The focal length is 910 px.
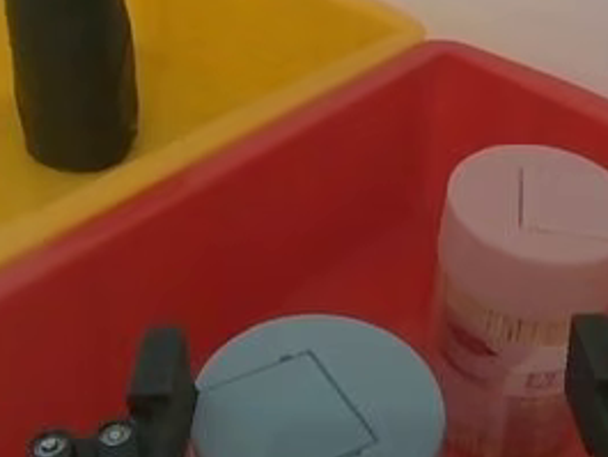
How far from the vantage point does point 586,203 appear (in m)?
0.23

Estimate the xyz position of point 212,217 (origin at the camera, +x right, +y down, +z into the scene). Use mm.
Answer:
(-26, -4, 261)

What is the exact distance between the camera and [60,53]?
33.6 centimetres

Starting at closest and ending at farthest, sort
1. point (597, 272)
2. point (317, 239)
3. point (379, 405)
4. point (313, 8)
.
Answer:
point (379, 405) → point (597, 272) → point (317, 239) → point (313, 8)

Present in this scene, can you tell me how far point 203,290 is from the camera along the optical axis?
0.27 m

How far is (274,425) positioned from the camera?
172 mm

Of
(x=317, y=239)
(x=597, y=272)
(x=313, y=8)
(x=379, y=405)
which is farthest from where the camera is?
(x=313, y=8)

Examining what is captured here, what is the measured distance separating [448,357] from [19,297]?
112 millimetres

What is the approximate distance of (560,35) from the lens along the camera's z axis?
377 millimetres

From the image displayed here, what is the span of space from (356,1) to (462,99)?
0.07m

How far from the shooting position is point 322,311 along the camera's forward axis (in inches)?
12.26

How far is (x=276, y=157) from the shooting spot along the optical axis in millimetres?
273

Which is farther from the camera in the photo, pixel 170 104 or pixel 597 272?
pixel 170 104

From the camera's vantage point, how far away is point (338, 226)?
1.031 ft

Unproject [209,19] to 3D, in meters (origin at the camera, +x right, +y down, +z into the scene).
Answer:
(-0.043, -0.097, 0.412)

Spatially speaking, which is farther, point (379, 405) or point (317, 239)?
point (317, 239)

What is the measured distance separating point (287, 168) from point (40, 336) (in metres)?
0.09

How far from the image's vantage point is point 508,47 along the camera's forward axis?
0.40m

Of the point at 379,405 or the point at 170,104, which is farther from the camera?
the point at 170,104

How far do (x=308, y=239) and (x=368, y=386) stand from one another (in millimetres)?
131

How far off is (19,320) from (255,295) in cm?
8.9

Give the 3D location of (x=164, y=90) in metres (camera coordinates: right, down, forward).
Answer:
(-0.065, -0.065, 0.420)

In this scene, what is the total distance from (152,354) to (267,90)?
0.816ft
